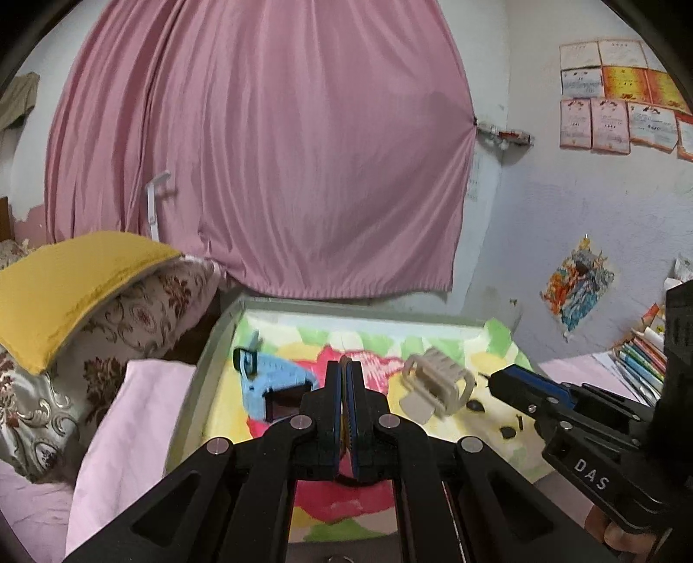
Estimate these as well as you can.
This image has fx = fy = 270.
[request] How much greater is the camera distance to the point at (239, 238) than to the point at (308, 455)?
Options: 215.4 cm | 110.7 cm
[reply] 110.7 cm
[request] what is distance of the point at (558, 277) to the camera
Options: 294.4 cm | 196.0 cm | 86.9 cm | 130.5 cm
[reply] 86.9 cm
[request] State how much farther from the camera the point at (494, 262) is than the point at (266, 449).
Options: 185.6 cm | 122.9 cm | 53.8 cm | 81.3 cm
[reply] 122.9 cm
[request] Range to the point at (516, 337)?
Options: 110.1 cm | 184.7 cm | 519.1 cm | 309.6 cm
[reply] 110.1 cm
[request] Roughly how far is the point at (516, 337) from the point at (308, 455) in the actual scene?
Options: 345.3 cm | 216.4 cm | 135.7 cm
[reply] 135.7 cm
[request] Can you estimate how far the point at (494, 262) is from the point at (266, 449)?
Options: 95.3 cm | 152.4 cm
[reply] 152.4 cm
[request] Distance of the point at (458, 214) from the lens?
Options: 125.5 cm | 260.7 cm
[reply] 125.5 cm
